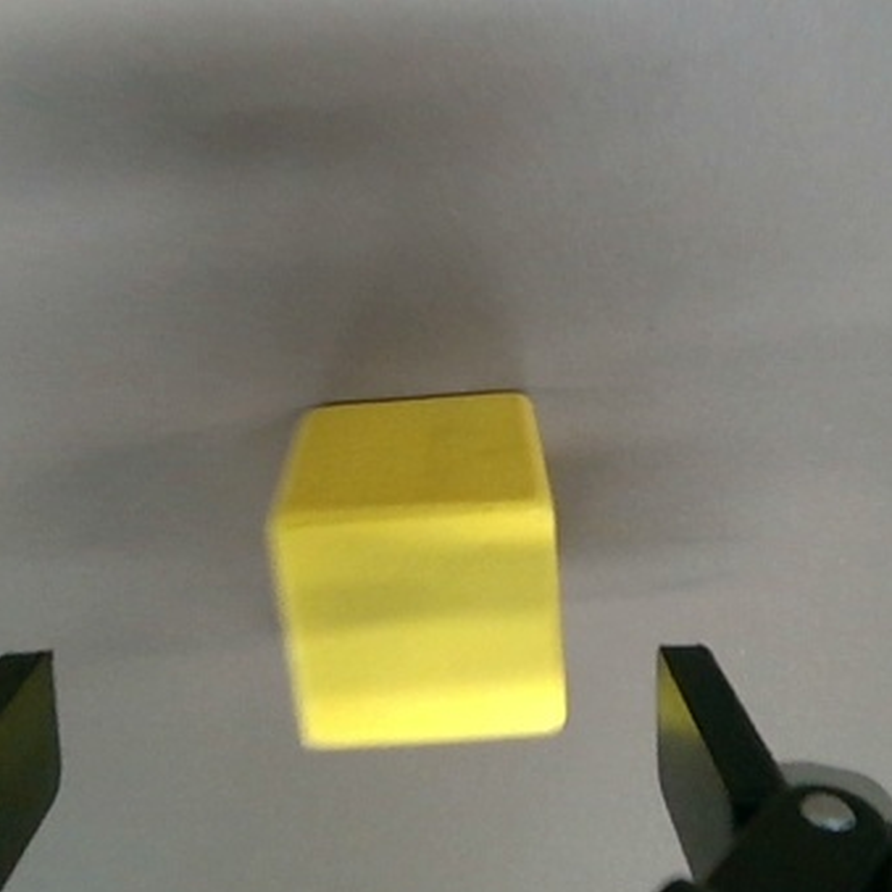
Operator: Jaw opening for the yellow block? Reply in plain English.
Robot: I'd say 49 mm.
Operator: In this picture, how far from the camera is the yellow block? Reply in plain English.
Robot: Roughly 177 mm from the viewpoint.
